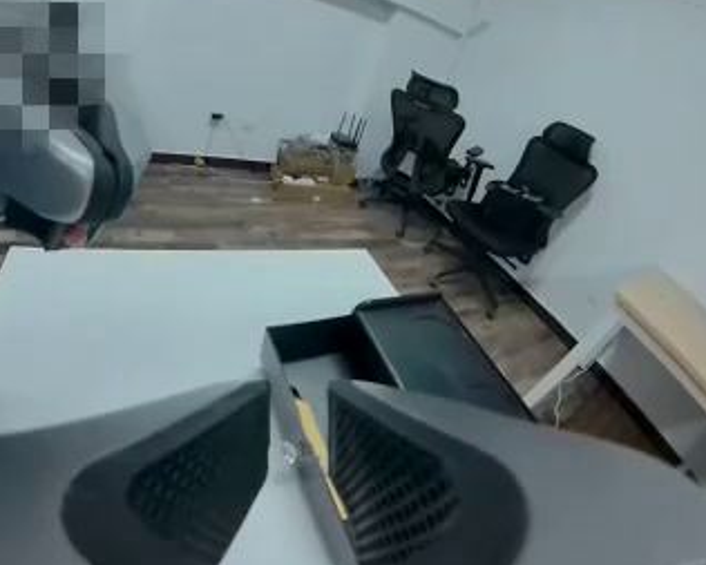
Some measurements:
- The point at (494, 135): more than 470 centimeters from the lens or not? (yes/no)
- no
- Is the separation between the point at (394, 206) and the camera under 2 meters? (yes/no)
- no
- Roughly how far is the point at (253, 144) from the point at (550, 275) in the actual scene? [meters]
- Between the point at (253, 144) and the point at (550, 275), the distance is 2.172 meters.
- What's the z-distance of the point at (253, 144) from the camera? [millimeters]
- From the lens, the point at (253, 144) is about 2097 millimeters away.
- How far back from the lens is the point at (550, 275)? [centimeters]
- Measured from the camera, the point at (550, 275) is 211.3 centimeters away.
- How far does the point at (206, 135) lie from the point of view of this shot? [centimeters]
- The camera is separated from the point at (206, 135) by 188.5 centimeters.
